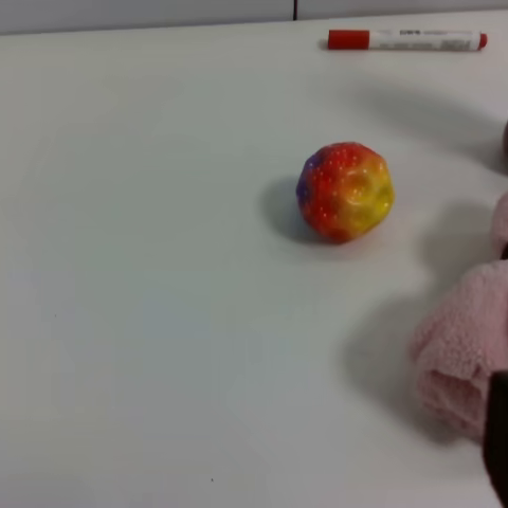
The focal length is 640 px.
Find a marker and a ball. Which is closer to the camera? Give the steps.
Marker: at (406, 40), depth: about 61.3 cm
Ball: at (345, 191), depth: about 43.0 cm
Compare the depths: 43.0 < 61.3
Closer: ball
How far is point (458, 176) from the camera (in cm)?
50.6
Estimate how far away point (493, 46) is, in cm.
61.8
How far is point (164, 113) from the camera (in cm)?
57.7
